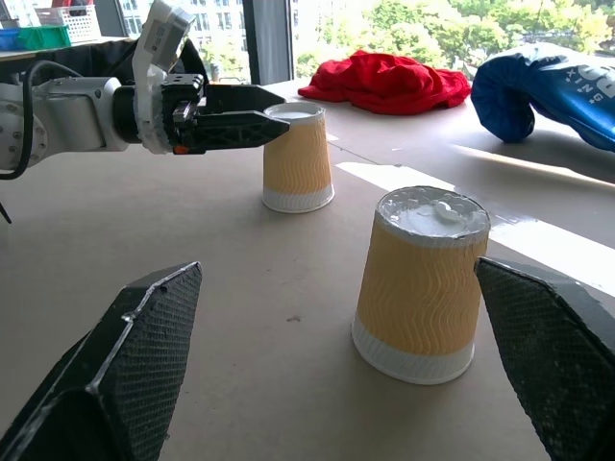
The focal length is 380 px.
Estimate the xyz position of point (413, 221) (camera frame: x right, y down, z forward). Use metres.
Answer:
(0.053, -0.004, 0.180)

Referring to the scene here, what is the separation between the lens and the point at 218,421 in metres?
0.185

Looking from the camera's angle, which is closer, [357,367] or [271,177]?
[357,367]

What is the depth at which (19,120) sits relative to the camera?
288mm

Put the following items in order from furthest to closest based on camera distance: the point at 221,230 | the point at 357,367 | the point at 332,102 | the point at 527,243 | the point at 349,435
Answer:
the point at 332,102
the point at 221,230
the point at 527,243
the point at 357,367
the point at 349,435

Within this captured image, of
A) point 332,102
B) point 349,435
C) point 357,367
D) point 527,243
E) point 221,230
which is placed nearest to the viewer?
point 349,435

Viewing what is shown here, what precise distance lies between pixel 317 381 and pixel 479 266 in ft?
0.430

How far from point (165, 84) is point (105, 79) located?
0.058 meters

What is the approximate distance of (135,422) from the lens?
0.212ft

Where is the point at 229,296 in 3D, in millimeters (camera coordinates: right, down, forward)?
(-50, 45, 260)

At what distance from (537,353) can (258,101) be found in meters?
0.333

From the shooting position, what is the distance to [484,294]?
0.097 meters

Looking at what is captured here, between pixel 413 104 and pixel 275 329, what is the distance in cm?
46.9

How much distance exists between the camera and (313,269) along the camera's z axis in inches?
10.98

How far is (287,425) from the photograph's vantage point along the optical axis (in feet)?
0.596

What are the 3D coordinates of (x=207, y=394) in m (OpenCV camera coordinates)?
(-0.050, 0.086, 0.198)

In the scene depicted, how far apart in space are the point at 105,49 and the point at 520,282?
1.108 meters

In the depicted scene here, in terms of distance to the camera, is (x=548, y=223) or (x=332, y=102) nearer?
(x=548, y=223)

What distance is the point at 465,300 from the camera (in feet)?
0.586

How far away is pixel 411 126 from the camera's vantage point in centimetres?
53.5

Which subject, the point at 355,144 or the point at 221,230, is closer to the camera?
the point at 221,230

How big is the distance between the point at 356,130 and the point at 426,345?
1.313 ft

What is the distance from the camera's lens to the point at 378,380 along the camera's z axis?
19.9 cm
